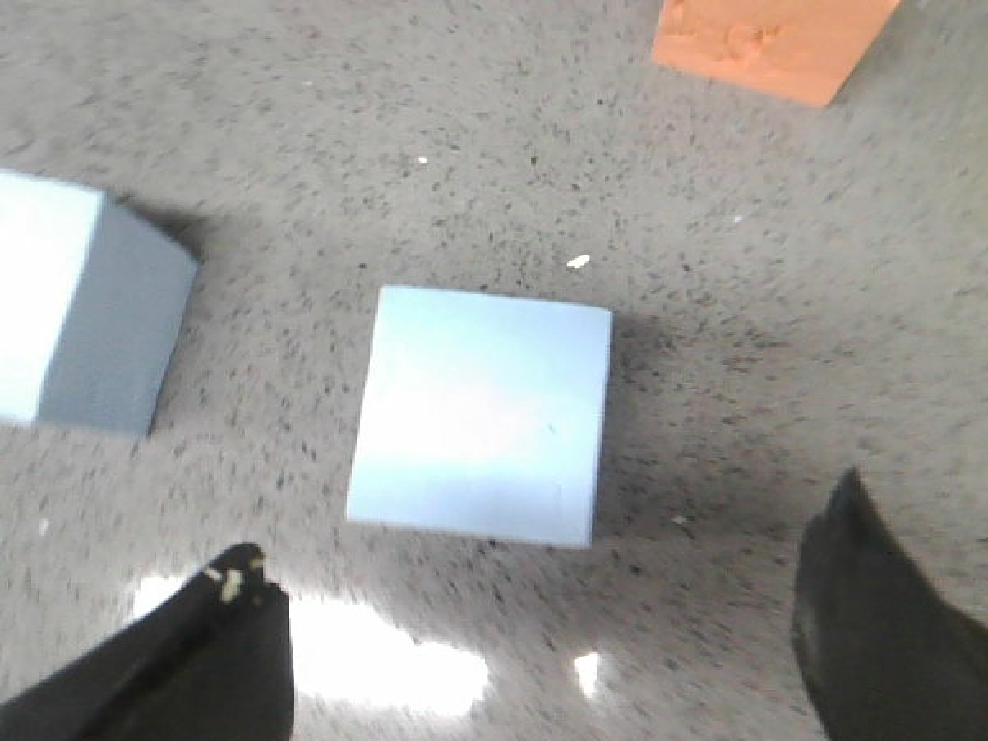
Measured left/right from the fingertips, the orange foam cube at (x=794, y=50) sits 3 in to the right.
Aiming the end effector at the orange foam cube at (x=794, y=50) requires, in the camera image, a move up.
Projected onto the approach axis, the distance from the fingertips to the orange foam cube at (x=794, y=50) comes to 6 in.
